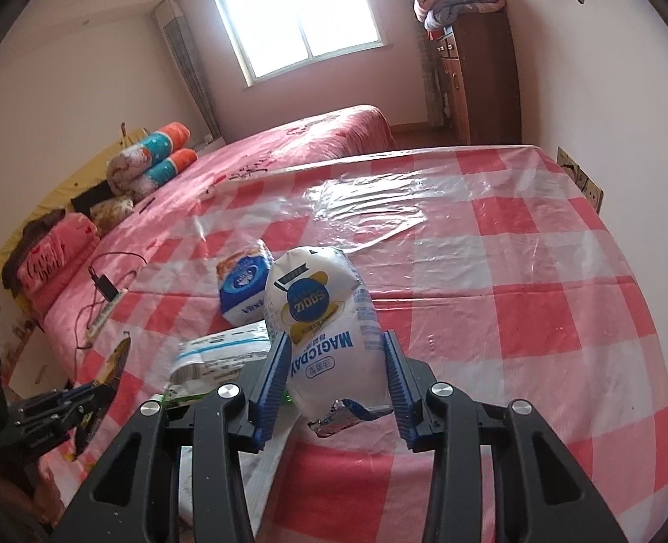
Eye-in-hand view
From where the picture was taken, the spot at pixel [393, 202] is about 27.3 centimeters away.
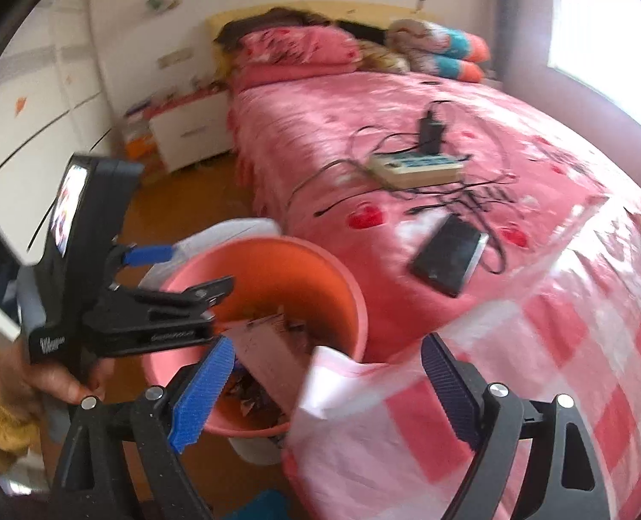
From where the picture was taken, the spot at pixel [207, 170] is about 142.8 centimeters away.
